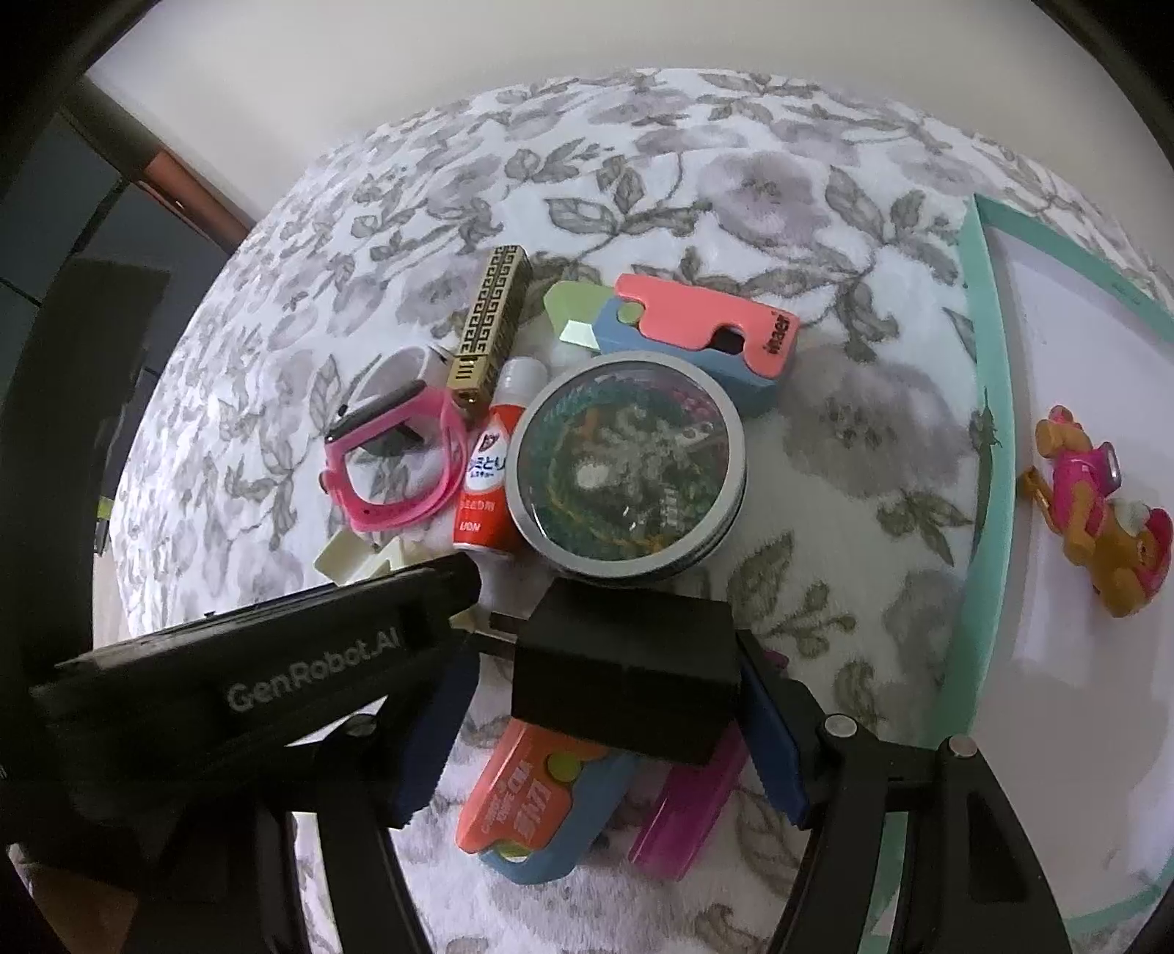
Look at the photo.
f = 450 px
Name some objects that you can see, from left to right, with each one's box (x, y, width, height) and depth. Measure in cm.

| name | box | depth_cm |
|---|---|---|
| pink wristwatch | [320, 380, 148, 152] | 14.0 |
| gold patterned lighter | [448, 245, 84, 172] | 16.9 |
| red glue tube | [453, 357, 95, 198] | 14.4 |
| purple plastic stick | [629, 722, 119, 159] | 11.5 |

